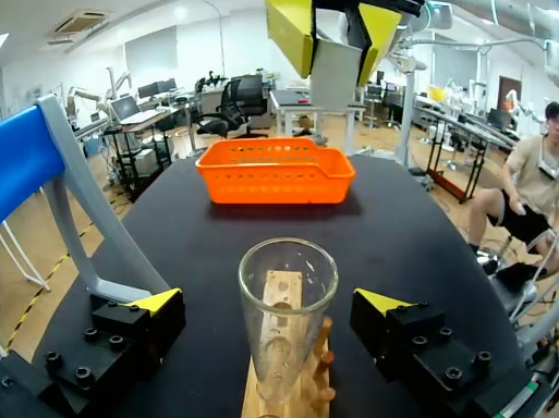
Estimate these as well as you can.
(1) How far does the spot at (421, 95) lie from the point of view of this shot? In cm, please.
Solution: 395.7
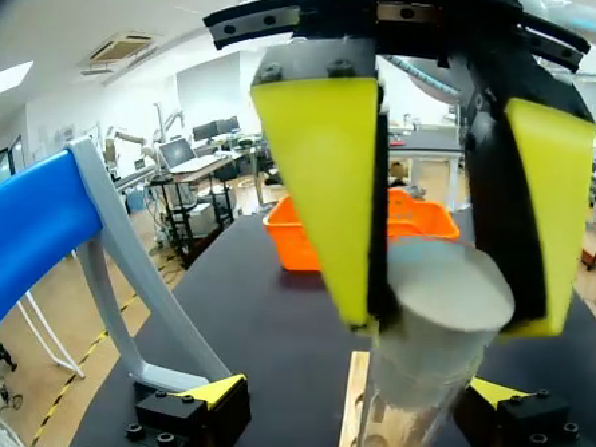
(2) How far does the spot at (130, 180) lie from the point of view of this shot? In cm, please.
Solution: 275.6
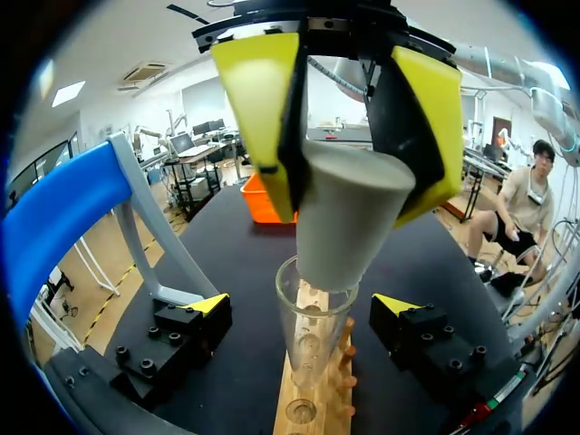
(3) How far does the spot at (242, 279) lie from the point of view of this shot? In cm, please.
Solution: 31.1
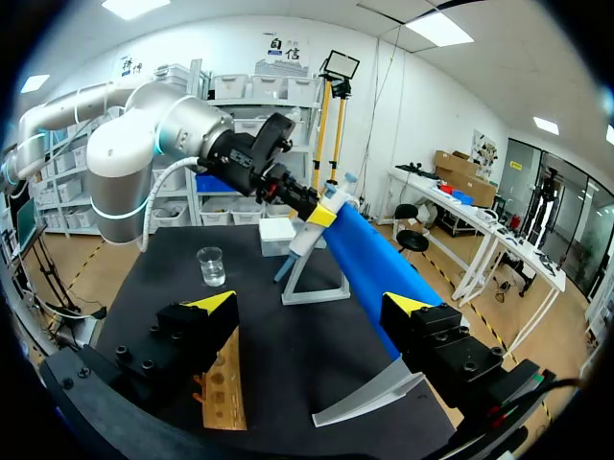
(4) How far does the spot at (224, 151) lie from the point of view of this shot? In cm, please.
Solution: 22.7
